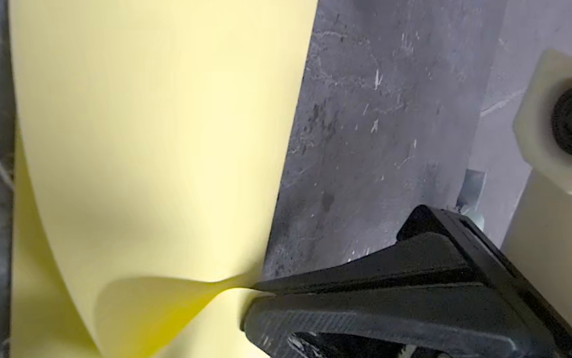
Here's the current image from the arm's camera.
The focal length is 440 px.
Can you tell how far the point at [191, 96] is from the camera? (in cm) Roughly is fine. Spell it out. eleven centimetres
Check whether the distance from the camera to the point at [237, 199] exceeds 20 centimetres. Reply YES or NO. NO
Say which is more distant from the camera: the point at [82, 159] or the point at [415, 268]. the point at [415, 268]
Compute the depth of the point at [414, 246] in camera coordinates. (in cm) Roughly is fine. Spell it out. seventeen centimetres
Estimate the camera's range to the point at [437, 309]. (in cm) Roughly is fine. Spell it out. fourteen centimetres
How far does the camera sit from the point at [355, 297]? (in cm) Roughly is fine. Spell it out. fifteen centimetres
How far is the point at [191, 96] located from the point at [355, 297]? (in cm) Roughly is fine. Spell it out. eight centimetres
